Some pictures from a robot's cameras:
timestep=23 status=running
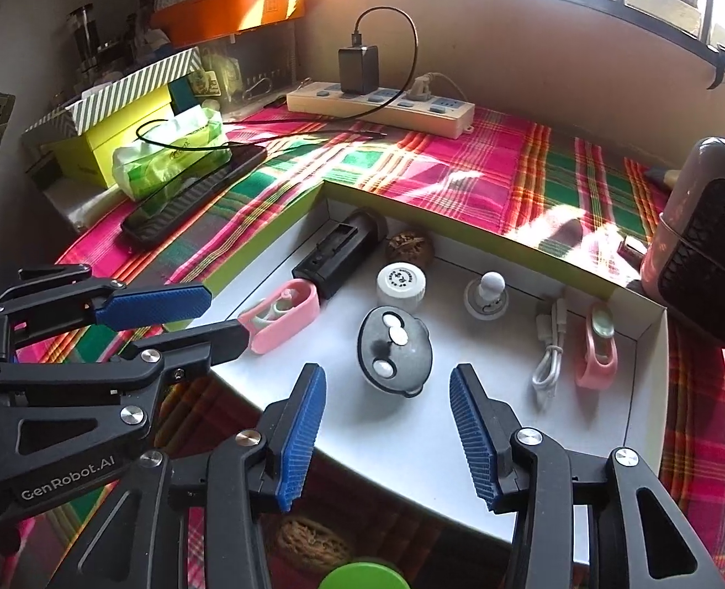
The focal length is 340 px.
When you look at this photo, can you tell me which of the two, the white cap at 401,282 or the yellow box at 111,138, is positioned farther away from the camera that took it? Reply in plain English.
Farther: the yellow box
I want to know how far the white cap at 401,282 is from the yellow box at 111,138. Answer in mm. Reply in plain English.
Somewhere around 422 mm.
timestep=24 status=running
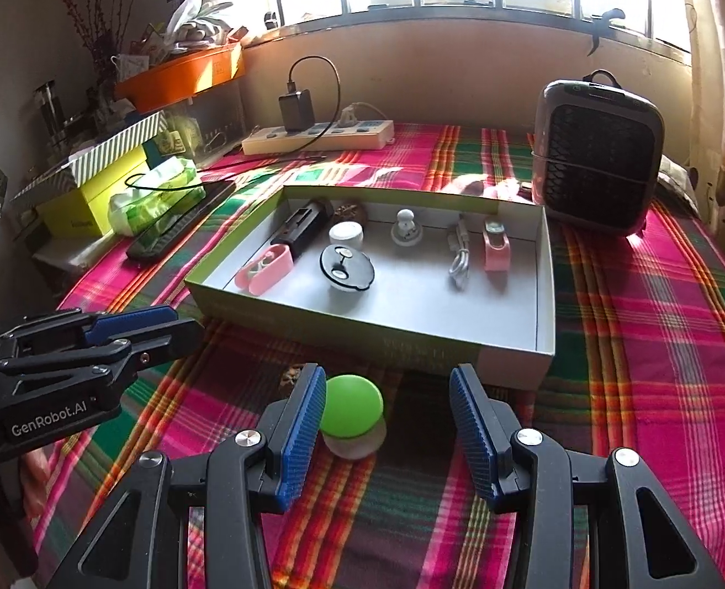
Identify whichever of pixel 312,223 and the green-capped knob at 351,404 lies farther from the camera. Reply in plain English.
Farther: pixel 312,223
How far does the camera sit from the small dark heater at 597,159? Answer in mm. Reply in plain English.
Maybe 211 mm.
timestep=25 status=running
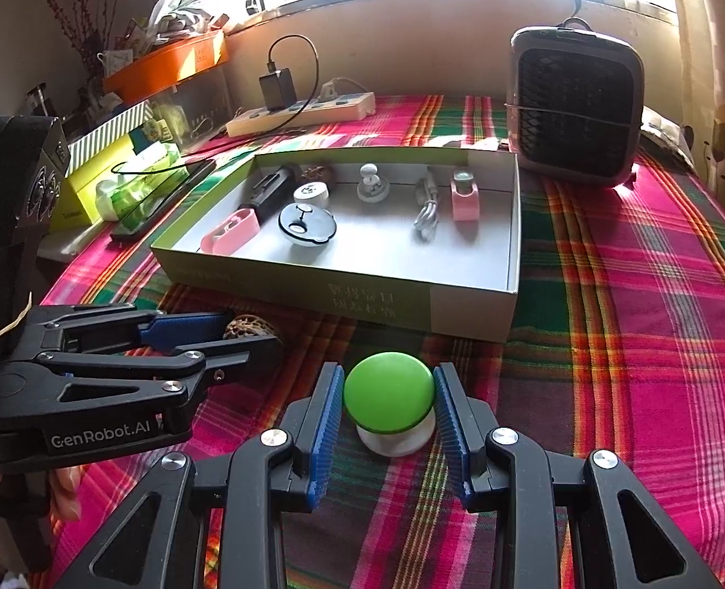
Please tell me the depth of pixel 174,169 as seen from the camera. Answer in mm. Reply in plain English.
404 mm or so.
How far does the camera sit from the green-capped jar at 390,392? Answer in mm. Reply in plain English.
I'd say 116 mm.
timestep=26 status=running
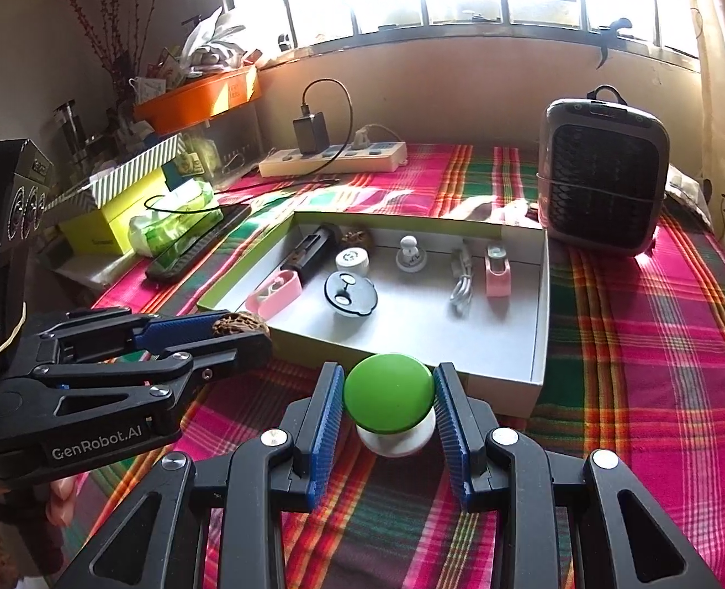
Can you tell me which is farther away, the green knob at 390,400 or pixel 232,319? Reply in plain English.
Pixel 232,319 is further.
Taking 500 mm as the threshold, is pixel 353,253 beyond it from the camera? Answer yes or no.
no
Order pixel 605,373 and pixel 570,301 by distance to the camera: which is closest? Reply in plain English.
Should be pixel 605,373.
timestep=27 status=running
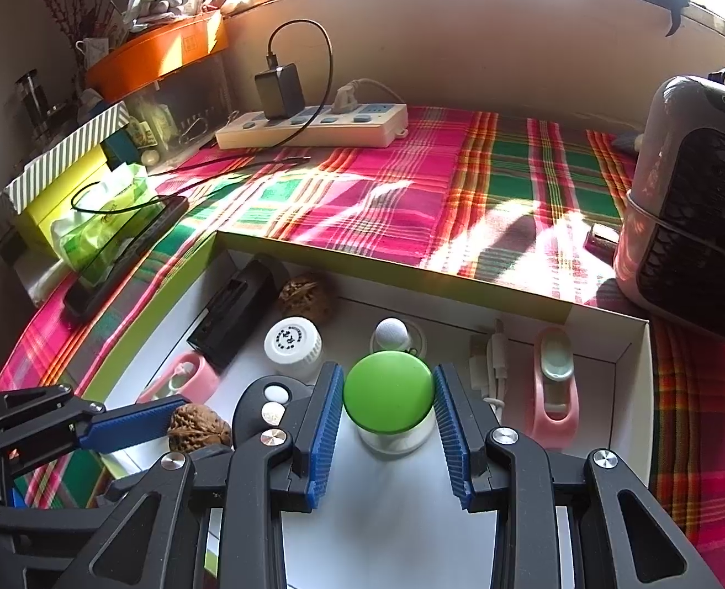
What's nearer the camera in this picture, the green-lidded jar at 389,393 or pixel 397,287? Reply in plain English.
It's the green-lidded jar at 389,393.
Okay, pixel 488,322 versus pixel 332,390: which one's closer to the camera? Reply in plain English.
Pixel 332,390, by the look of it.
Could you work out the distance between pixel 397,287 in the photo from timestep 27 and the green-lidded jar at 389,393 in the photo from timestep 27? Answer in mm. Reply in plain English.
It comes to 59 mm.
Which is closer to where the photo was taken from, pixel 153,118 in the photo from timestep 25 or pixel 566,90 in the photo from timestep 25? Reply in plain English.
Pixel 566,90 in the photo from timestep 25 is in front.
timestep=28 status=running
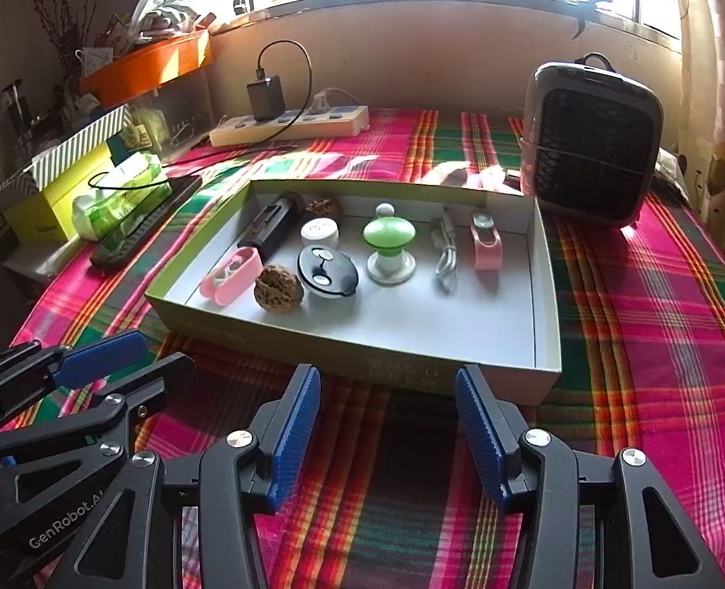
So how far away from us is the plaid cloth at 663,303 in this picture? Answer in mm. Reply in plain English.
178 mm or so.
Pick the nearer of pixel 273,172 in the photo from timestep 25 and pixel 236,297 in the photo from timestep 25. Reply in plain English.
It looks like pixel 236,297 in the photo from timestep 25 is nearer.
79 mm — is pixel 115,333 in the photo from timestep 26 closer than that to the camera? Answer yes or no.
no
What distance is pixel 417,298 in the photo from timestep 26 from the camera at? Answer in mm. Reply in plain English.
It's about 253 mm away.
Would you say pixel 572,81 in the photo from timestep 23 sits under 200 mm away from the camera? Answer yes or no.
no
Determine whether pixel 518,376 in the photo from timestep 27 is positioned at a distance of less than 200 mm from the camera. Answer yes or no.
yes
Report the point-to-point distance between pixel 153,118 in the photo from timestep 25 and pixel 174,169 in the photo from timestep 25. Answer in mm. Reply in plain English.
Somewhere around 257 mm.
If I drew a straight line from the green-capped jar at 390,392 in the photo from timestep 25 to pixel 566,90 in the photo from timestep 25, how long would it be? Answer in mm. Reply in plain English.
approx 246 mm
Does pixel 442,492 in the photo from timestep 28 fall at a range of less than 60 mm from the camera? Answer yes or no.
no
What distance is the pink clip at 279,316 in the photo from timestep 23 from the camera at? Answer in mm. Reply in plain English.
182 mm from the camera.
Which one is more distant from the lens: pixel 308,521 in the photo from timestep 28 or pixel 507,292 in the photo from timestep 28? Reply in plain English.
Pixel 507,292 in the photo from timestep 28 is the more distant one.
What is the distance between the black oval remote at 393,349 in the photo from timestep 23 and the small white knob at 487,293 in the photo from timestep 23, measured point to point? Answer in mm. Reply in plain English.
Close to 57 mm.
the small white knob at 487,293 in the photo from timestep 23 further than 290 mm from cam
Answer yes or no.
no
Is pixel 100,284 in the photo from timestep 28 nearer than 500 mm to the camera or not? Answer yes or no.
yes
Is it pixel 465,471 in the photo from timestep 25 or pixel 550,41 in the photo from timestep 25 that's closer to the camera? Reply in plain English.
Pixel 465,471 in the photo from timestep 25.
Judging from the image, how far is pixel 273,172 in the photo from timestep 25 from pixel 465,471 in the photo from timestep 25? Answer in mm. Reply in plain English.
That's roughly 308 mm.
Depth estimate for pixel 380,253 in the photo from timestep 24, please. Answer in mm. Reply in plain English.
Around 270 mm.
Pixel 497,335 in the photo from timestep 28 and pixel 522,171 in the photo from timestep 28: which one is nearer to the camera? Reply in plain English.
Pretty sure it's pixel 497,335 in the photo from timestep 28.
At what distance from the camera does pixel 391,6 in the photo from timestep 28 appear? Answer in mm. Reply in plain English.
About 403 mm.
